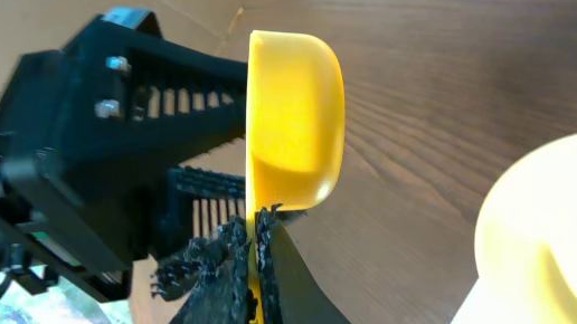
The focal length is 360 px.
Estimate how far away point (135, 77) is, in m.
0.125
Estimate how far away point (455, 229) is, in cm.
28.4
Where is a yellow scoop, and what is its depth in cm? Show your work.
Location: (294, 93)
Opposite edges: (295, 34), (295, 209)
Size in the image = 209 - 34 = 175 px
Actual size ≈ 5.4 cm
Depth = focal length * actual size / size in the image = 360 * 5.4 / 175 = 11.1 cm
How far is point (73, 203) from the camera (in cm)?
9.8
